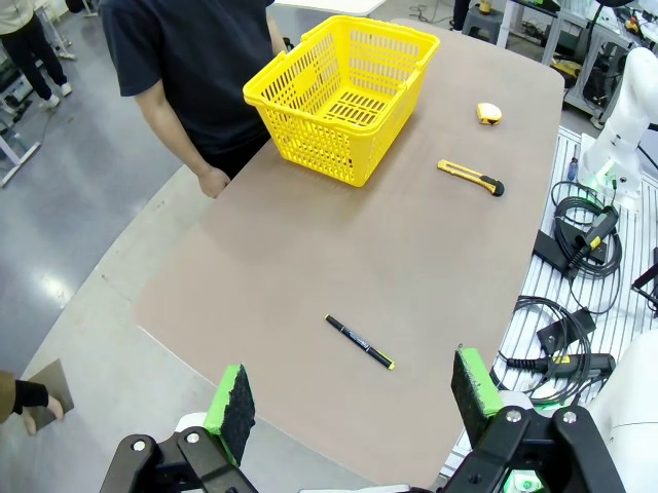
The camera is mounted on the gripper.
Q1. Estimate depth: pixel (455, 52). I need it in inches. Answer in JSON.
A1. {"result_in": 37.3}

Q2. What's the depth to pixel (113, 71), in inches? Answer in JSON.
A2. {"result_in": 108.7}

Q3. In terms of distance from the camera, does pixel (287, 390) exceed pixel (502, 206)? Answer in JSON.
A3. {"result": false}

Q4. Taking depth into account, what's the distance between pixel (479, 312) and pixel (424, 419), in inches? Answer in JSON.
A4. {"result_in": 7.8}

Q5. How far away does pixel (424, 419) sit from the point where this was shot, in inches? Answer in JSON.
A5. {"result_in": 19.8}

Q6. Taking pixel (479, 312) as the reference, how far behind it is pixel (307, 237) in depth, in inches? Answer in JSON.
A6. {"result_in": 3.6}

